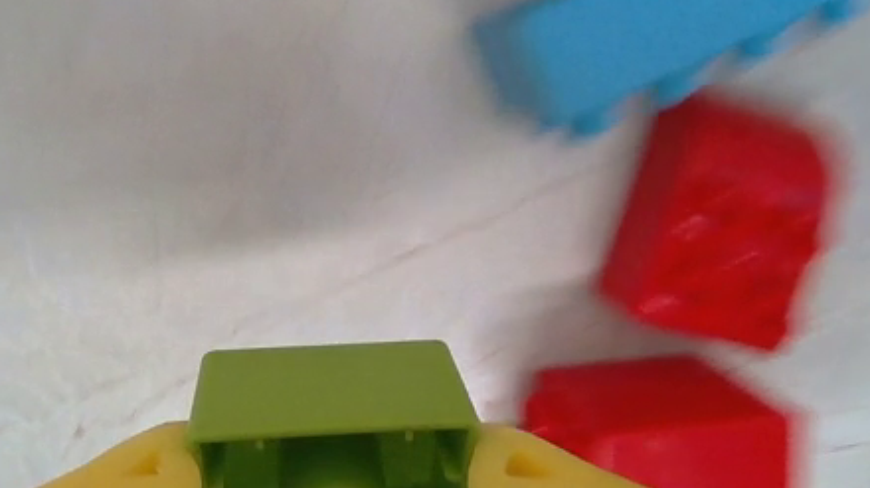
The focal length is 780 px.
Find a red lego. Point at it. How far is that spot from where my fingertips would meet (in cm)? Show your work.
Where the fingertips would meet: pixel (337, 475), depth ~ 9.3 cm
Red lego: pixel (718, 240), depth ~ 14.2 cm
Ahead = object depth - fingertip depth = 14.2 - 9.3 = 4.9 cm
Right of the fingertips ~ 7.1 cm
Down from the fingertips ~ -2.5 cm
Straight-line distance = sqrt(ahead**2 + right**2 + down**2) = sqrt(4.9**2 + 7.1**2 + (-2.5)**2) = 9.0 cm
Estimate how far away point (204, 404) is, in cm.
8.6
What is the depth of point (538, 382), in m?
0.161
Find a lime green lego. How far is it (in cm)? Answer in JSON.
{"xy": [331, 447], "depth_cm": 8.7}
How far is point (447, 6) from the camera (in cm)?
15.1
